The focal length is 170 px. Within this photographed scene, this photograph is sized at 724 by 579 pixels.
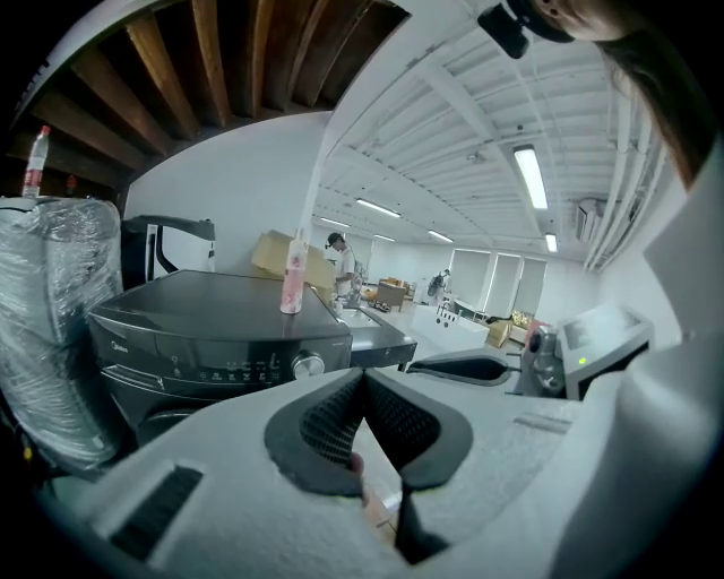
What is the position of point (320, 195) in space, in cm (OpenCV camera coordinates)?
(-106.8, -230.3, 403.3)

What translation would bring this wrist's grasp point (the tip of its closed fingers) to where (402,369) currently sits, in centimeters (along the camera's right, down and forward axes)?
(27.0, 53.9, 99.7)

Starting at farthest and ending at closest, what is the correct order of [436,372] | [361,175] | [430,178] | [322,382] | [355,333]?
1. [361,175]
2. [430,178]
3. [355,333]
4. [436,372]
5. [322,382]

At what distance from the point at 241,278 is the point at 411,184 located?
3112 millimetres

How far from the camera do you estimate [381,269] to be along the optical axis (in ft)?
18.703

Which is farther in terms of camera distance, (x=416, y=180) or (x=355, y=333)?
(x=416, y=180)

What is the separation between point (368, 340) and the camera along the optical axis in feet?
3.293

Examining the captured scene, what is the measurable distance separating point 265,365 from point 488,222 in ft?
15.258

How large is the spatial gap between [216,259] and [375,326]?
1476 mm

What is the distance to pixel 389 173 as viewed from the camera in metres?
2.540

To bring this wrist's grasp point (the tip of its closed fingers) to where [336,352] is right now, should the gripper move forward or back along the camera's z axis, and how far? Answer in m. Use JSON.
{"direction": "forward", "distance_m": 0.242}

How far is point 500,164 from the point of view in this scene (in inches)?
51.81

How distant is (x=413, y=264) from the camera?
552.5 cm

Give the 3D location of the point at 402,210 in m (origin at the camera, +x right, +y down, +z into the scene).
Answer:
(1.045, -1.943, 4.231)

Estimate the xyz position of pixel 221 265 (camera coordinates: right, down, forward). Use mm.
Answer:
(-1248, -172, 1257)

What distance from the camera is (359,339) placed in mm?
990

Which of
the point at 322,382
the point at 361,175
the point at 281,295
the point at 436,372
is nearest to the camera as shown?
the point at 322,382

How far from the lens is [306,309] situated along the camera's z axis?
1.504ft

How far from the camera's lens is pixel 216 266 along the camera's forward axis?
4.063 ft

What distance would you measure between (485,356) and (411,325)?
156.26 inches

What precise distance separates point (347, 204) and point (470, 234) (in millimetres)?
3500

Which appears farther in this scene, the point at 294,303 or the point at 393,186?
the point at 393,186

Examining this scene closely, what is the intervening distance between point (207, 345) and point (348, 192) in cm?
425.9

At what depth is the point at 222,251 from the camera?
1237mm

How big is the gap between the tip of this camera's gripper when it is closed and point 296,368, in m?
0.248

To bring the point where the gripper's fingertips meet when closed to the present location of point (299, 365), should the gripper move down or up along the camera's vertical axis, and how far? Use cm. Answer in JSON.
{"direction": "down", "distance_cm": 10.0}

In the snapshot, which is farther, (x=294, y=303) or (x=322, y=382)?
(x=294, y=303)
